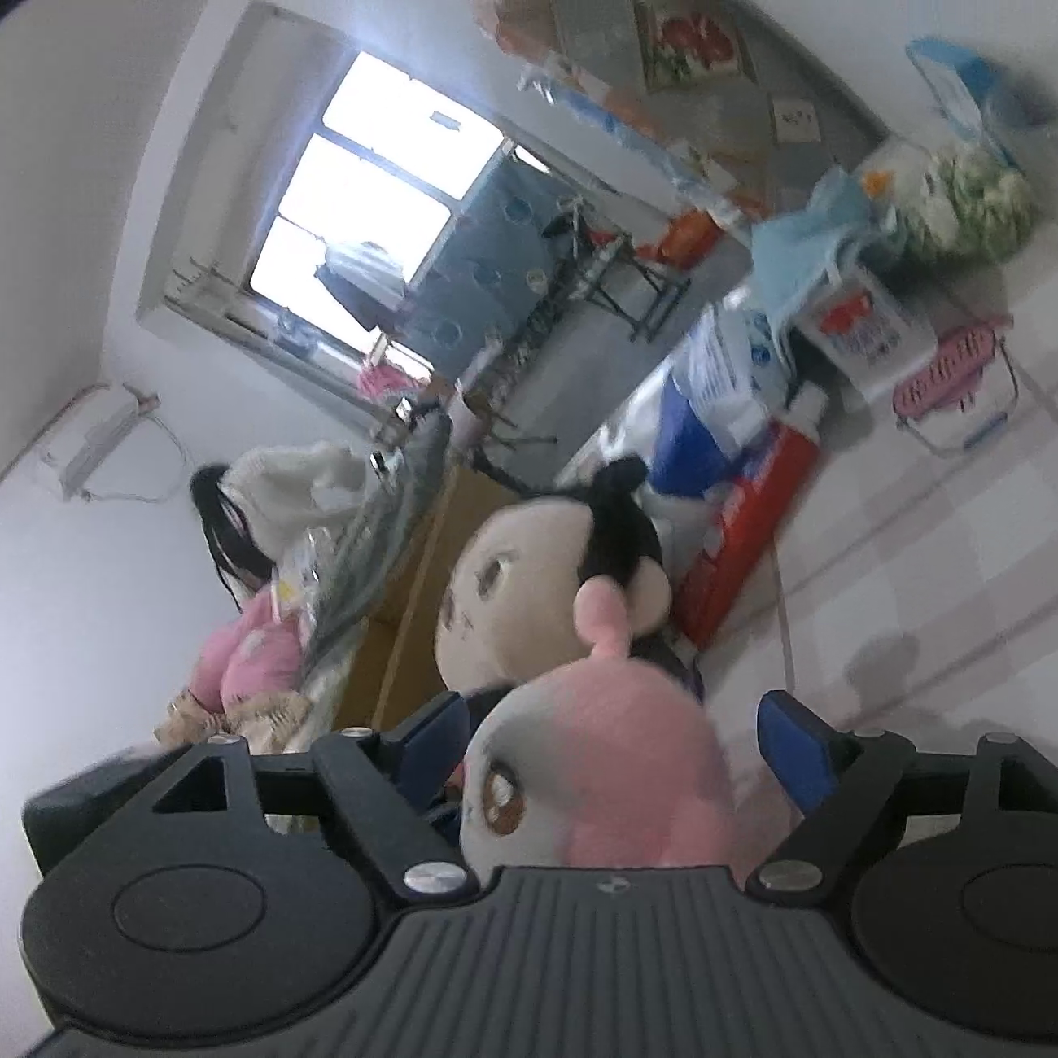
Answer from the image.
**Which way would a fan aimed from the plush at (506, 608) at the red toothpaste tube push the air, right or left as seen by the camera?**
right

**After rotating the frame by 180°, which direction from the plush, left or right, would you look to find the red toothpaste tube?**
left

